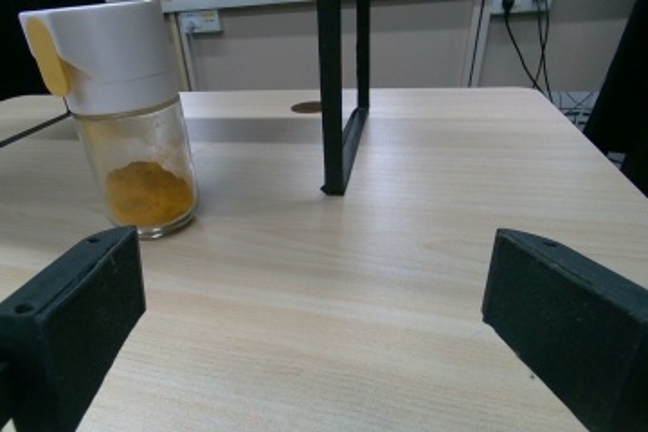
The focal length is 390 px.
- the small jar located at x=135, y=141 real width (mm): 69
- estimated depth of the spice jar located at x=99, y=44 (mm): 231
